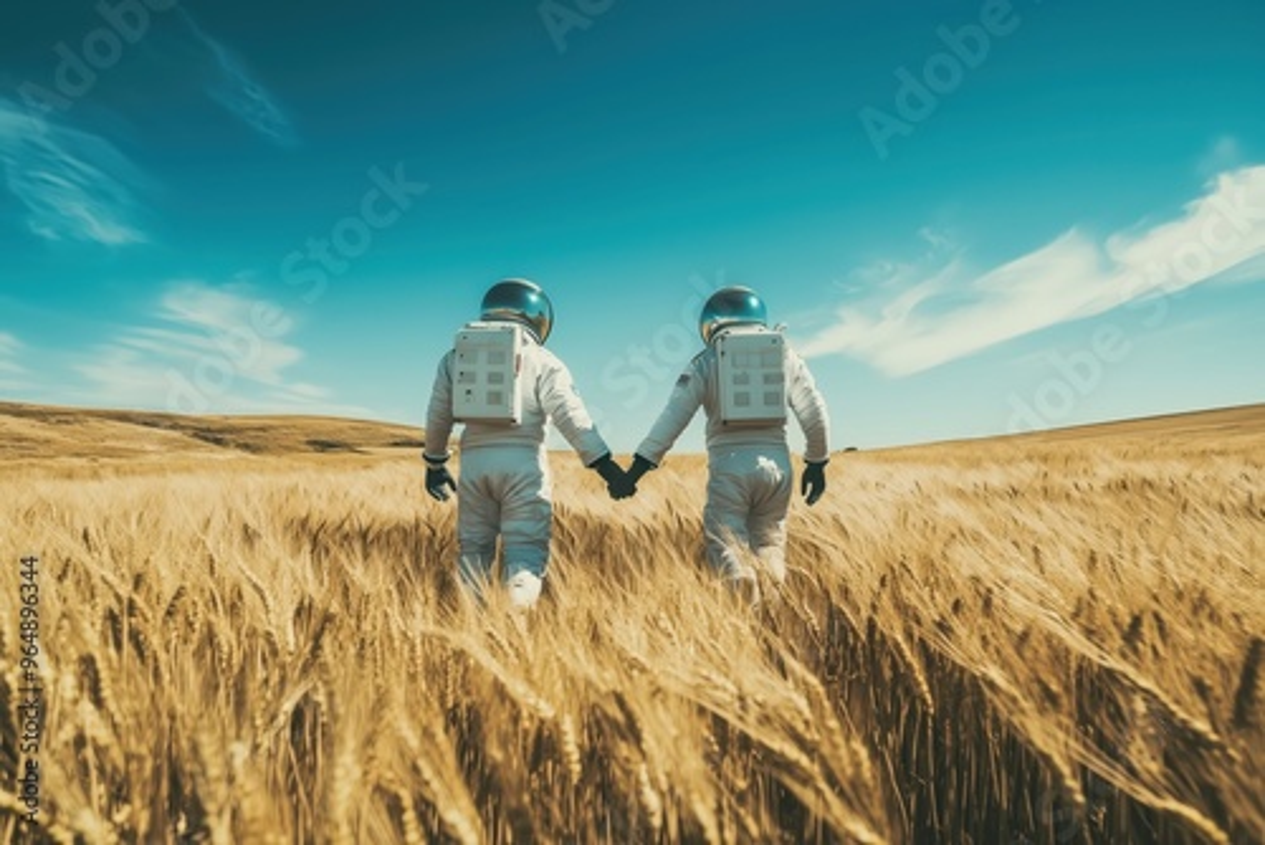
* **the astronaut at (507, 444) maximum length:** 5.6ft
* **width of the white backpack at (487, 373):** 1.1ft
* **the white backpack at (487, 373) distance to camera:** 13.1ft
